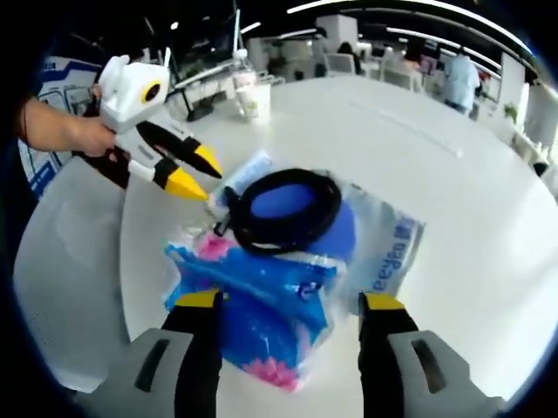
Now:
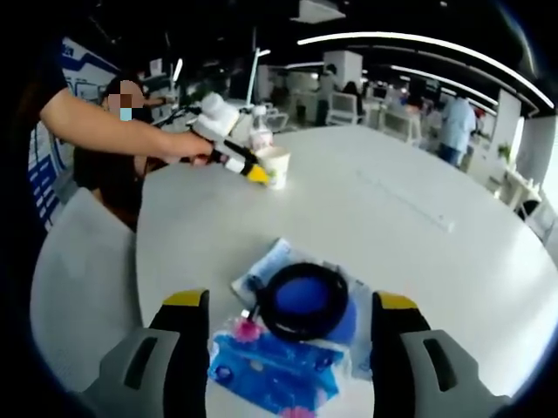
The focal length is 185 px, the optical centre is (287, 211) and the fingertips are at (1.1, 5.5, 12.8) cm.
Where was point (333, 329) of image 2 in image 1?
[322, 237]
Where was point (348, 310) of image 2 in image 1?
[342, 216]
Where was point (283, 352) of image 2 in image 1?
[257, 271]
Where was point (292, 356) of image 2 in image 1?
[267, 277]
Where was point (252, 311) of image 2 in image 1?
[220, 222]
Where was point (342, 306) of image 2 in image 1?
[334, 210]
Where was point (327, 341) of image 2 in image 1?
[314, 255]
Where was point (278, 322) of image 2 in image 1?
[254, 240]
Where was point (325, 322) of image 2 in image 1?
[311, 230]
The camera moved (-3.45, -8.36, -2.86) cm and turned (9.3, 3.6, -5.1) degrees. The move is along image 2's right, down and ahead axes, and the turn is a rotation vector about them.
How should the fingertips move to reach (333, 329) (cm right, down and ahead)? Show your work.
Match in image 1: (322, 237)
Lens distortion: too large to triangulate
Depth: about 17.0 cm
Right of the camera: about 5.1 cm
Down from the camera: about 13.1 cm
From the fingertips = (right, down, depth) - fingertips = (5.1, 13.1, 17.0) - (1.1, 5.5, 12.8) = (4.0, 7.6, 4.2) cm
If I closed now, would that point be between the fingertips? no
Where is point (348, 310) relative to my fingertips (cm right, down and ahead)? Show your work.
Match in image 1: (342, 216)
Lens distortion: too large to triangulate
Depth: about 19.4 cm
Right of the camera: about 7.4 cm
Down from the camera: about 12.1 cm
From the fingertips = (right, down, depth) - fingertips = (7.4, 12.1, 19.4) - (1.1, 5.5, 12.8) = (6.3, 6.6, 6.6) cm
If I closed now, would that point be between the fingertips? no
